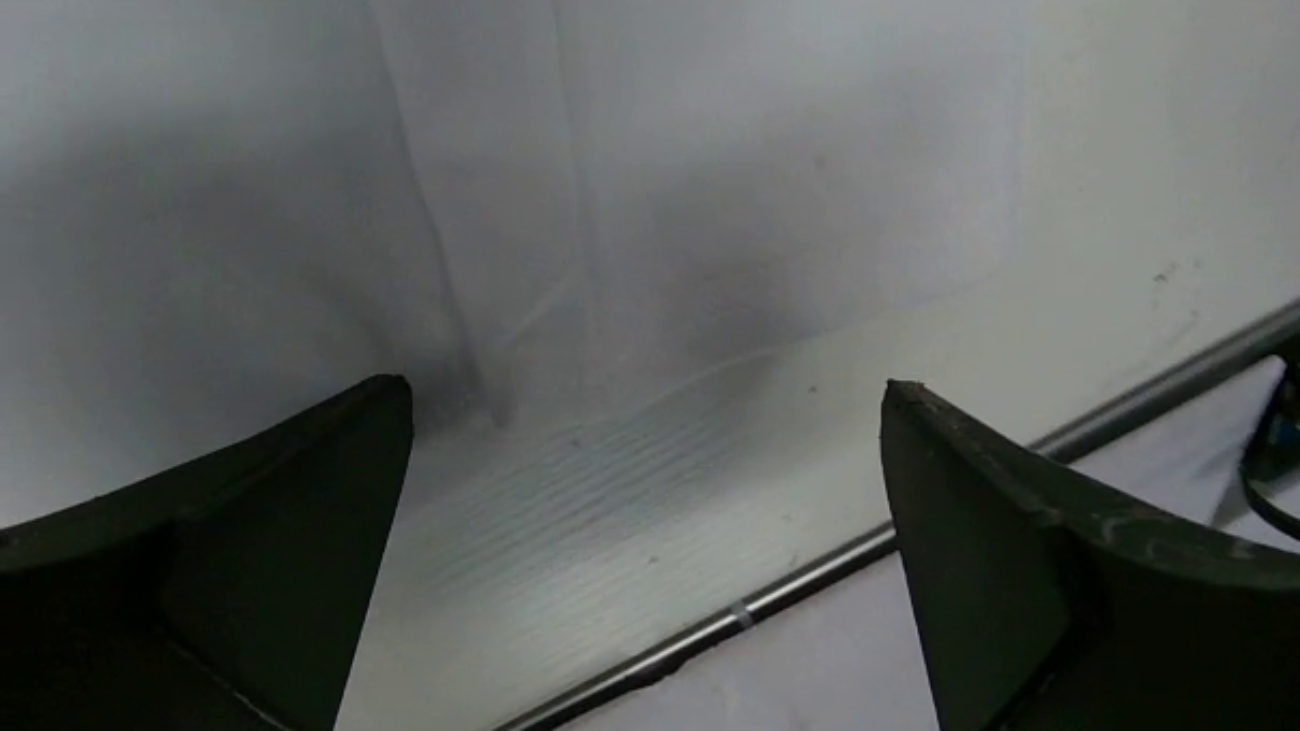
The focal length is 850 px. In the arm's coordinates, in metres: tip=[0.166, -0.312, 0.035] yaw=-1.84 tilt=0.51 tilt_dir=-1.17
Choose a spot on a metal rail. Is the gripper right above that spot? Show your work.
Metal rail: pixel (860, 547)
Going straight down, the gripper lands at: (597, 327)
Offset right in the picture ≈ 0.075 m
Offset up in the picture ≈ -0.100 m
Picture right, in the arm's axes = (cos(yaw), sin(yaw)) = (cos(-1.84), sin(-1.84)) = (-0.266, -0.964)
Picture up, in the arm's axes = (-sin(yaw), cos(yaw)) = (0.964, -0.266)
Move = offset right × picture right + offset up × picture up = 0.075 × (-0.266, -0.964) + (-0.100) × (0.964, -0.266) = (-0.116, -0.046) m
Target = tip + move = (0.166, -0.312) + (-0.116, -0.046) = (0.050, -0.358) m
Length of the move = √((-0.116)² + (-0.046)²) = 0.125 m
Lined up (within 0.02 m)? 0.125 ≥ 0.02, so no
